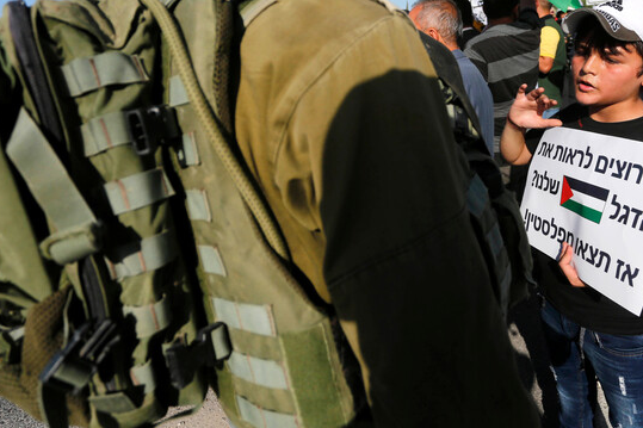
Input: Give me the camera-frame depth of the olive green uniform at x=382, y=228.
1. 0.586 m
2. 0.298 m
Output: 1
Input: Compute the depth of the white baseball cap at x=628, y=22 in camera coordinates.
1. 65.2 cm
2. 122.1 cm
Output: 2
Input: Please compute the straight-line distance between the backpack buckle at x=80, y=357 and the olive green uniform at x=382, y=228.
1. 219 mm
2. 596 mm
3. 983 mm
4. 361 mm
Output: 4
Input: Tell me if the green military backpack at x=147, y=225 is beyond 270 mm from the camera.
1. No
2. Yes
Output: 2
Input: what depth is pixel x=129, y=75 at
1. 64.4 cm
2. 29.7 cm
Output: 1
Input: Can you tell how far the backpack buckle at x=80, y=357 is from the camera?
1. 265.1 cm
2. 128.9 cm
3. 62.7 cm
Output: 3
